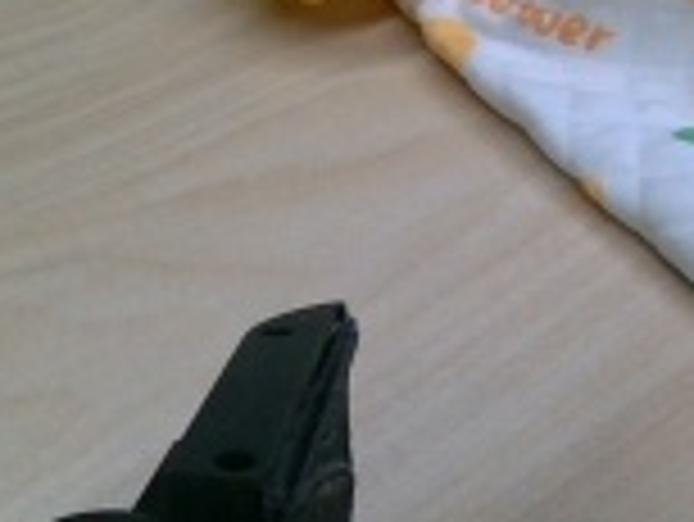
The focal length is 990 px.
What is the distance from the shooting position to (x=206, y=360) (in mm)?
150

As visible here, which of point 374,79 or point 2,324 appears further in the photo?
point 374,79

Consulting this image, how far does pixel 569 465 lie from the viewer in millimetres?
138

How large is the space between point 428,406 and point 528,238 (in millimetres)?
37

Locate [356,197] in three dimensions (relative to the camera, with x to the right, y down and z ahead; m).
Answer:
(0.002, -0.010, 0.169)

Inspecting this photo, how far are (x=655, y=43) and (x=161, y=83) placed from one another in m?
0.091

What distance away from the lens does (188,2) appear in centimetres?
20.0

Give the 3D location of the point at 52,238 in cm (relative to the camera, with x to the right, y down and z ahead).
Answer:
(-4.6, -0.3, 16.4)

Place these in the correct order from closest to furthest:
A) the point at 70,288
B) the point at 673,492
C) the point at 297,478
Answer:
1. the point at 297,478
2. the point at 673,492
3. the point at 70,288

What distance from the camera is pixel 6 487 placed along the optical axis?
13.8 cm

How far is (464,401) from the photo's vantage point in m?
0.145

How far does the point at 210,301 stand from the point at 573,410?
0.058 metres

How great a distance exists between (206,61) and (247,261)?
4.7cm

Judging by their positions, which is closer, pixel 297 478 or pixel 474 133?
pixel 297 478

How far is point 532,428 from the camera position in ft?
0.465

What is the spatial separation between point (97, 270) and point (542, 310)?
0.070 meters

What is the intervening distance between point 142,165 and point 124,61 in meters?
0.027

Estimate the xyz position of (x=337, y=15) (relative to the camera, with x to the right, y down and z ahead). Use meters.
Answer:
(-0.001, -0.047, 0.198)

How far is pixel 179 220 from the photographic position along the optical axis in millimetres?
166

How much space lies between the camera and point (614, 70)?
18.1 cm

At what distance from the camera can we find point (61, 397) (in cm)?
14.7

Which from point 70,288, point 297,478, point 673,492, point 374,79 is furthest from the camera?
point 374,79

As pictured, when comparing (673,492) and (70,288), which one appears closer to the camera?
(673,492)
